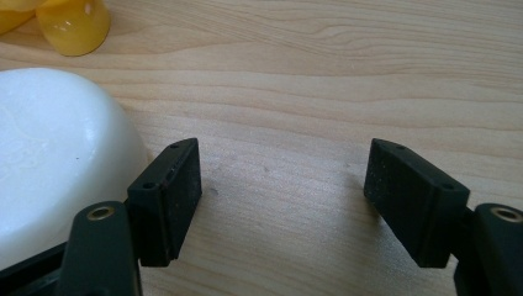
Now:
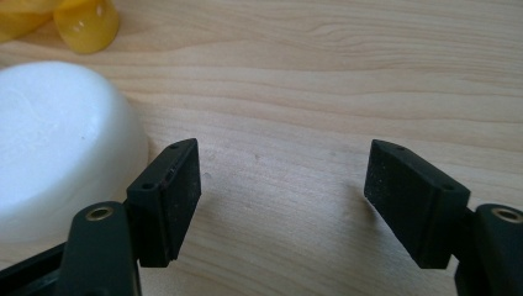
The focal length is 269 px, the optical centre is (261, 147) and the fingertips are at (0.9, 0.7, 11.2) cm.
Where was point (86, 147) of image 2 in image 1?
[81, 169]
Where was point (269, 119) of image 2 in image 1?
[277, 128]
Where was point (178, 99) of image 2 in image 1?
[177, 106]
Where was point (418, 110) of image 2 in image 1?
[432, 118]
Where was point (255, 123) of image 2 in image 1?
[262, 133]
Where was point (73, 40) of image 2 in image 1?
[59, 40]
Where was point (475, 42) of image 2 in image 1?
[484, 46]
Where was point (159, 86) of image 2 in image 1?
[156, 92]
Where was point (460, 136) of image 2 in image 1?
[476, 145]
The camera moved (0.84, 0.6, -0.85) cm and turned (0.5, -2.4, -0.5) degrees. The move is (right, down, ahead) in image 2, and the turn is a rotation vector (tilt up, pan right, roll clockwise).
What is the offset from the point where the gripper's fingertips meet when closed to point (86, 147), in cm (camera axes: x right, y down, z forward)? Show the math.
Match in image 1: (81, 169)
Lens distortion: small
With the camera's turn undone = (81, 169) rotated by (-0.5, 2.4, 0.5) degrees = (97, 169)
Disparity in y = 169 - 147 = 22 px
Pixels from centre = 169 - 147 = 22 px
Depth = (focal length * move down - pixels from centre * move ahead) / disparity = (269 * 0.6 - 22 * (-0.85)) / 22 = (161.4 - (-18.7)) / 22 = 180.1 / 22 = 8.2 cm
Right of the camera = (x - centre x) * depth / focal length = (86 - 261) * 8.2 / 269 = -5.3 cm
Down from the camera = (y - centre y) * depth / focal length = (147 - 147) * 8.2 / 269 = 0.0 cm
Offset = (right, down, depth) - fingertips = (-5.3, 0.0, 8.2) - (0.9, 0.7, 11.2) = (-6.2, -0.7, -3.0) cm
Is that point where the fingertips would close? no
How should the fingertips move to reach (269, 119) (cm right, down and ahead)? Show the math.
Match in image 1: (277, 128)
Lens distortion: small
With the camera's turn undone = (277, 128) rotated by (-0.5, 2.4, 0.5) degrees = (288, 130)
Disparity in x = 288 - 269 = 19 px
Pixels from centre = 288 - 261 = 27 px
Depth = (focal length * move right - pixels from centre * move ahead) / disparity = (269 * 0.84 - 27 * (-0.85)) / 19 = (225.96 - (-22.95)) / 19 = 248.91 / 19 = 13.1 cm
Right of the camera = (x - centre x) * depth / focal length = (269 - 261) * 13.1 / 269 = 0.4 cm
Down from the camera = (y - centre y) * depth / focal length = (119 - 147) * 13.1 / 269 = -1.4 cm
Offset = (right, down, depth) - fingertips = (0.4, -1.4, 13.1) - (0.9, 0.7, 11.2) = (-0.5, -2.1, 1.9) cm
Is that point where the fingertips would close? no
